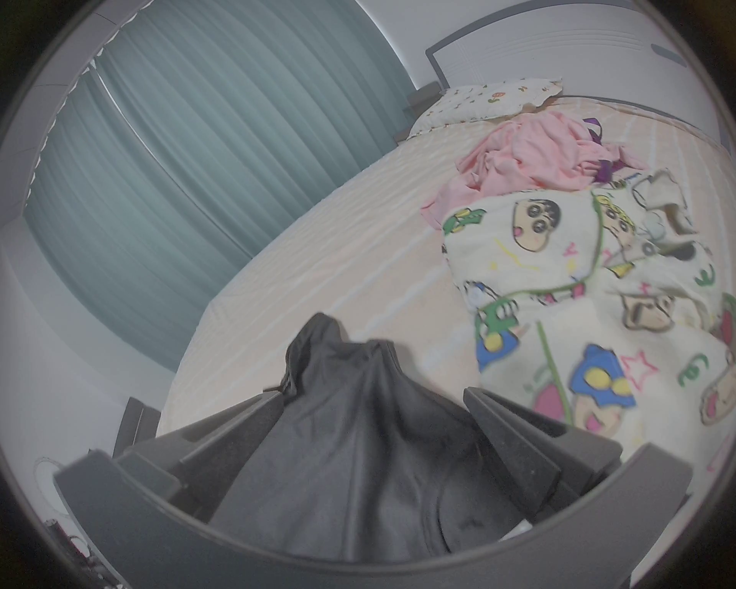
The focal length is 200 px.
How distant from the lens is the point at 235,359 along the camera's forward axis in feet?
1.15

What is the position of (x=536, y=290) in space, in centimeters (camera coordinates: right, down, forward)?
(11.3, -0.3, 10.8)

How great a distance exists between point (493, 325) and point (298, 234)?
2.419ft

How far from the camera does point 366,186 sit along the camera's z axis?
2.097ft

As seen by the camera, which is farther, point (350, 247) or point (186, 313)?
point (186, 313)

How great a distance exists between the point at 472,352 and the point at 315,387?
15.4cm

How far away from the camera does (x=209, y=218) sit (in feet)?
3.49

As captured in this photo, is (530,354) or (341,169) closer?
(530,354)

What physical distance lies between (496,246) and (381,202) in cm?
37.2

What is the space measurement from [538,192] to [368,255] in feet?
0.80

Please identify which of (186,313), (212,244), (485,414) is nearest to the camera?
(485,414)

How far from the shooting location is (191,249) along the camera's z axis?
1.10 meters

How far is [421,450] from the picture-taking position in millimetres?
108

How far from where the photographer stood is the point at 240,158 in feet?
3.12

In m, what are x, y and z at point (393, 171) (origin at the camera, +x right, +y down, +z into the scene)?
(0.087, -0.412, 0.594)

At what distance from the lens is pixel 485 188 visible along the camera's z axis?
186 mm

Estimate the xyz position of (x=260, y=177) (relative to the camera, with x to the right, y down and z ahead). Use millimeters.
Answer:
(-688, -751, 1059)

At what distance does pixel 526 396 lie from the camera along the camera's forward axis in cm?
7.9

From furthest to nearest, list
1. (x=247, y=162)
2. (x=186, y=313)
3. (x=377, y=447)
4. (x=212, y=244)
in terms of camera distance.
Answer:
(x=186, y=313)
(x=212, y=244)
(x=247, y=162)
(x=377, y=447)

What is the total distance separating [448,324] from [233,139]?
4.923 feet

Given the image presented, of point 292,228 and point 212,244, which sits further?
point 212,244

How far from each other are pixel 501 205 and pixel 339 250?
0.30 meters

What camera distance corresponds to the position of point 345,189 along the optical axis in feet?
2.62
